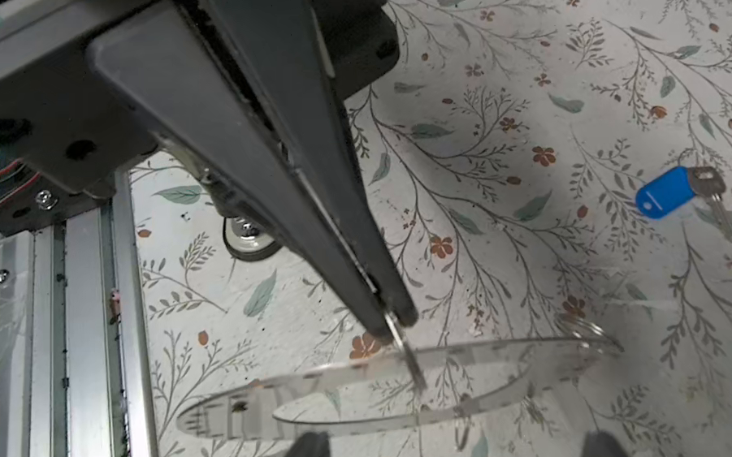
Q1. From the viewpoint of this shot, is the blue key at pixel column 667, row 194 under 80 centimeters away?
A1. Yes.

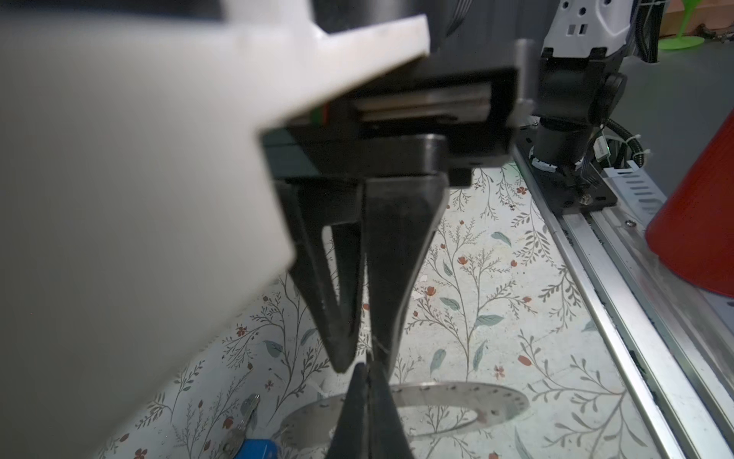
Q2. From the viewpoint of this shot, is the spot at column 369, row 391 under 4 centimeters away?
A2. No.

